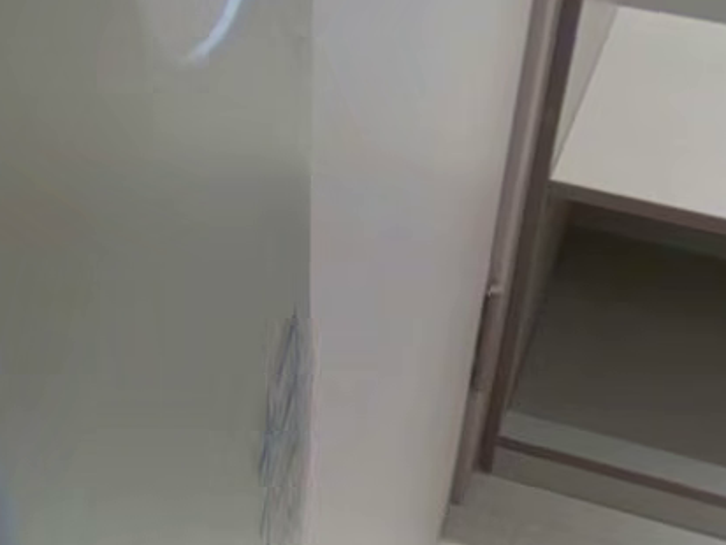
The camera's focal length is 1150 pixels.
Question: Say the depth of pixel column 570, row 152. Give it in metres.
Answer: 1.185 metres.

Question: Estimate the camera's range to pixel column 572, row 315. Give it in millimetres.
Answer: 1490 millimetres.

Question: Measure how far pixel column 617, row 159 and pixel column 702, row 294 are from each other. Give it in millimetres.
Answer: 434 millimetres.

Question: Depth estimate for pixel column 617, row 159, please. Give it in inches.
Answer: 47.0 inches.

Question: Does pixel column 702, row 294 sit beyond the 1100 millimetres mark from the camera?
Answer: Yes.

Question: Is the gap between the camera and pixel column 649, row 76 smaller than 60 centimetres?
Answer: No.

